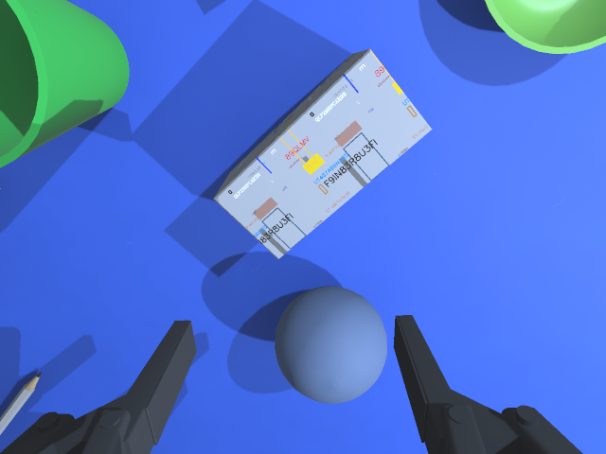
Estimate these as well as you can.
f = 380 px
<question>From the pencil seen at (18,402), how far is the box seen at (322,154)?</question>
<answer>0.307 meters</answer>
<question>Estimate the camera's range to the ball seen at (330,344).</question>
<answer>0.207 meters</answer>
<question>Find the real distance, not the image one, between the cup seen at (65,72) and the ball seen at (330,344).</question>
<answer>0.172 meters</answer>
